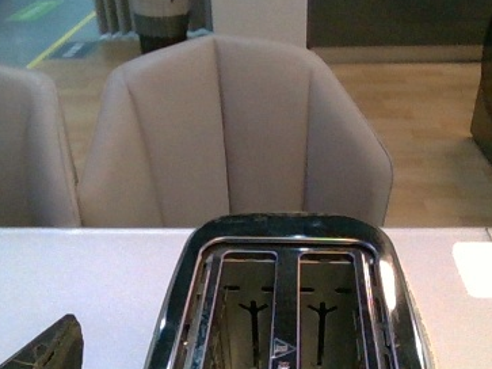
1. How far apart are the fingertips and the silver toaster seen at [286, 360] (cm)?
19.9 centimetres
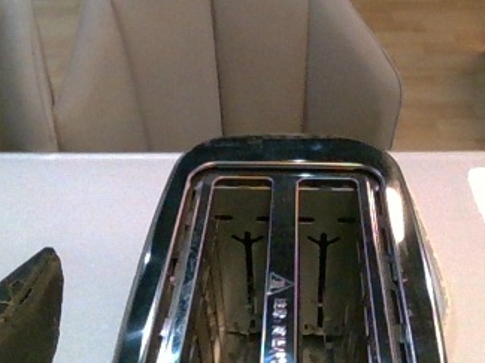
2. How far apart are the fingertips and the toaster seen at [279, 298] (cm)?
20.0 centimetres
